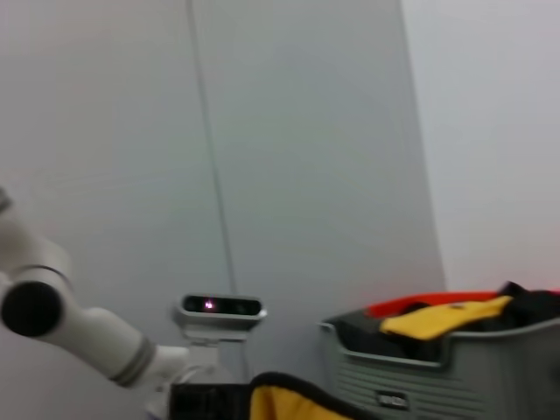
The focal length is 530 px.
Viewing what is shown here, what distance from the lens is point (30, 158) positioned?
77.9 centimetres

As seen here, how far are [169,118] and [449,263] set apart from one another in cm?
54.1

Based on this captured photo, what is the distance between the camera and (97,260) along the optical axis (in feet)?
2.586

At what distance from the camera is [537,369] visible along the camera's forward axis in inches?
21.32

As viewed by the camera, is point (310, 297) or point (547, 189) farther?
point (310, 297)

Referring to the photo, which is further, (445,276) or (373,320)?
(445,276)

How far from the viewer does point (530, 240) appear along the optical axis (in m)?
0.783

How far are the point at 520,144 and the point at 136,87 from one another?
589mm

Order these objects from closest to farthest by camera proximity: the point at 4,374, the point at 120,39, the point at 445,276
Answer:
the point at 4,374
the point at 120,39
the point at 445,276

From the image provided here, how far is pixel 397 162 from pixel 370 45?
0.711ft

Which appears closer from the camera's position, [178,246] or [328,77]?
[178,246]

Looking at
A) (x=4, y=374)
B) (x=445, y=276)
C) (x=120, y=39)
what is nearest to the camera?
(x=4, y=374)

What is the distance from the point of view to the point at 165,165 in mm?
836

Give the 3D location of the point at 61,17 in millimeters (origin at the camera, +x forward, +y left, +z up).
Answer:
(815, 341, 295)

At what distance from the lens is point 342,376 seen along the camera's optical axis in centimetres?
74.2

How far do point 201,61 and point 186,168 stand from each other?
0.589 ft

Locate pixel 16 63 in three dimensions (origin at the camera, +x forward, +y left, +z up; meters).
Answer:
(0.788, 0.397, 0.219)

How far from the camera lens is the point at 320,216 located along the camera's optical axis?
0.902m

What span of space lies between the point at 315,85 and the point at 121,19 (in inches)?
13.05

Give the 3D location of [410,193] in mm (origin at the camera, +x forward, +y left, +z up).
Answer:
(956, -225, 32)

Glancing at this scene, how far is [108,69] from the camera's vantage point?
32.57 inches

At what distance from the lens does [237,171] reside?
86.9 cm

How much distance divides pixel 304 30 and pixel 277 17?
5.2 centimetres
